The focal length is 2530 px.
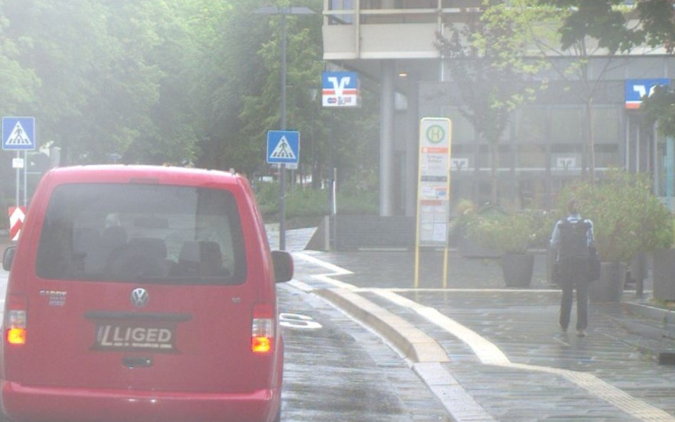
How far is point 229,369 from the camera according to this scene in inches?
566

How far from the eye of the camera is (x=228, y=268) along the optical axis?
14.5 metres

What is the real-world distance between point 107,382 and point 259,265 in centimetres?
110

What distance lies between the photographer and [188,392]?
1440 centimetres

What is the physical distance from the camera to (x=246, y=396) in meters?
14.4

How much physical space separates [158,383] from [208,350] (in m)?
0.34

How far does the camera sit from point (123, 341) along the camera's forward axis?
1431 cm

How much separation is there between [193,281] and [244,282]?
11.6 inches

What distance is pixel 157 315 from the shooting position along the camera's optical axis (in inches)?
565

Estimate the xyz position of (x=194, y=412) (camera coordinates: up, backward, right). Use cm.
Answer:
(-113, -1428, -81)

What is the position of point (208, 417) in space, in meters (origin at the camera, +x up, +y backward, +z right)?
(-1.16, -14.27, -0.73)

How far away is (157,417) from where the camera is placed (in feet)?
46.8

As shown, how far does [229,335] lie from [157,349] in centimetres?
41

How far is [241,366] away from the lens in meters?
14.4

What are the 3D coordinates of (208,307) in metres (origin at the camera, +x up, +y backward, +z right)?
(-0.54, -14.38, -0.73)

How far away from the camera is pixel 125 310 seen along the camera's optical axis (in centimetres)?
1432
